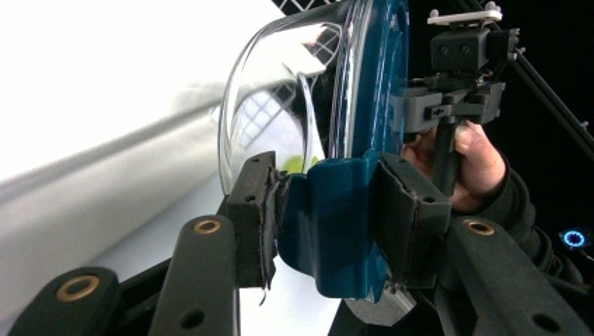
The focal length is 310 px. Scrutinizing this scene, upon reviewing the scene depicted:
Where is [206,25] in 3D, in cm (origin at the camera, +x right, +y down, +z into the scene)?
(-18.0, -28.4, 60.3)

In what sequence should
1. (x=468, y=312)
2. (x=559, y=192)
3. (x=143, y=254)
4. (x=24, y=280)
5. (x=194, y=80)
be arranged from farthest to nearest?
1. (x=559, y=192)
2. (x=194, y=80)
3. (x=143, y=254)
4. (x=24, y=280)
5. (x=468, y=312)

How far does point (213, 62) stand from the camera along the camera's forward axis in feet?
1.802

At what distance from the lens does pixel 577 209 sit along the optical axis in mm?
1103

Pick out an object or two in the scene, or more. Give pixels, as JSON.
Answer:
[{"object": "clear glass bowl", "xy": [280, 91]}]

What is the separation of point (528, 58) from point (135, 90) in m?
1.135

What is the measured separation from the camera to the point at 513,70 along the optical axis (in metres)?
0.990

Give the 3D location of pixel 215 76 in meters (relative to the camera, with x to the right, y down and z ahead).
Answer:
(-0.143, -0.160, 0.529)

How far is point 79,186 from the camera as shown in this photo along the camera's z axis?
0.285m

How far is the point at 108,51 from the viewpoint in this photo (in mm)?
411

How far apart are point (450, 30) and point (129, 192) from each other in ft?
1.138

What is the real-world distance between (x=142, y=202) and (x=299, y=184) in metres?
0.268

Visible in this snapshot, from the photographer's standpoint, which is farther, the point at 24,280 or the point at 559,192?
the point at 559,192

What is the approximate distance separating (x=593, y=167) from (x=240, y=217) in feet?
4.492

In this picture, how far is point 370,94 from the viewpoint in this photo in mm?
103

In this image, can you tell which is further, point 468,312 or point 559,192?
point 559,192

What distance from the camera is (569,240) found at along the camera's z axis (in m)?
1.130

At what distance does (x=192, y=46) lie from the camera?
0.535m
